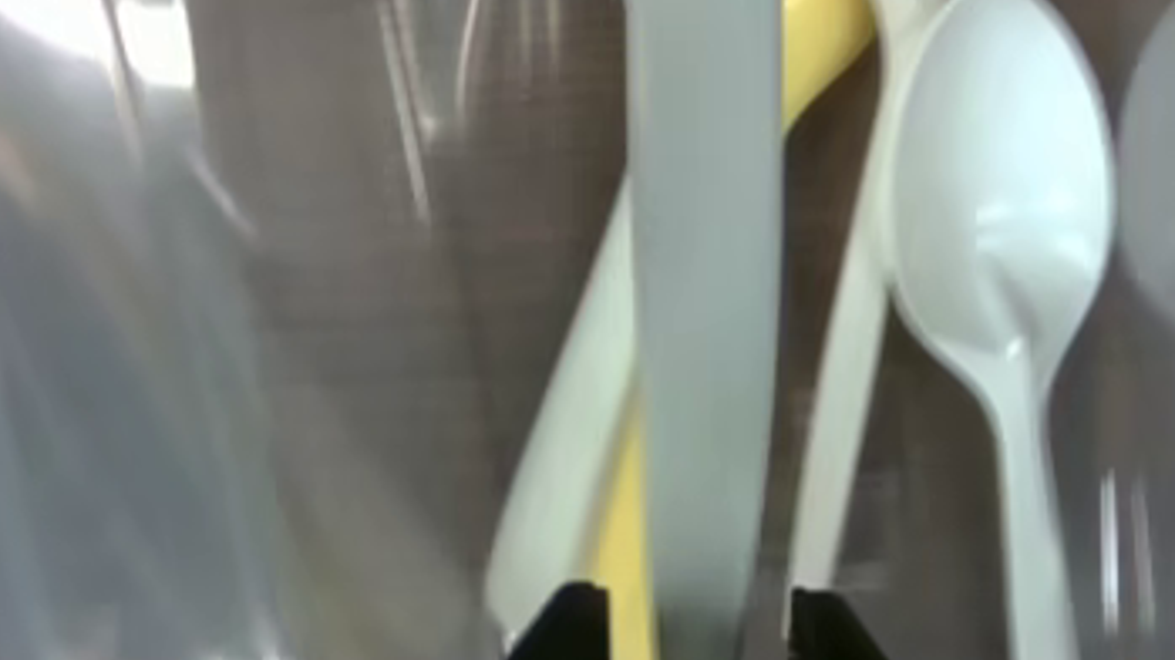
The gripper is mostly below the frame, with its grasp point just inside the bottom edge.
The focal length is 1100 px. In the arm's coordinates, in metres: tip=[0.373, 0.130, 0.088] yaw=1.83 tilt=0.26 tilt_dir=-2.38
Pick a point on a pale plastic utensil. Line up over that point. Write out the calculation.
Pale plastic utensil: at (1001, 156)
Spot straight below the gripper: (767, 341)
Gap right in the picture ~ 0.033 m
Gap up in the picture ~ 0.033 m
Picture right, in the arm's axes = (cos(yaw), sin(yaw)) = (cos(1.83), sin(1.83)) = (-0.256, 0.967)
Picture up, in the arm's axes = (-sin(yaw), cos(yaw)) = (-0.967, -0.256)
Move = gap right * picture right + gap up * picture up = 0.033 * (-0.256, 0.967) + 0.033 * (-0.967, -0.256) = (-0.040, 0.023) m
Goal = tip + move = (0.373, 0.130) + (-0.040, 0.023) = (0.333, 0.153) m
Distance to move = sqrt((-0.040)**2 + 0.023**2) = 0.046 m
Lined up before the move (within 0.02 m)? 0.046 >= 0.02, so no
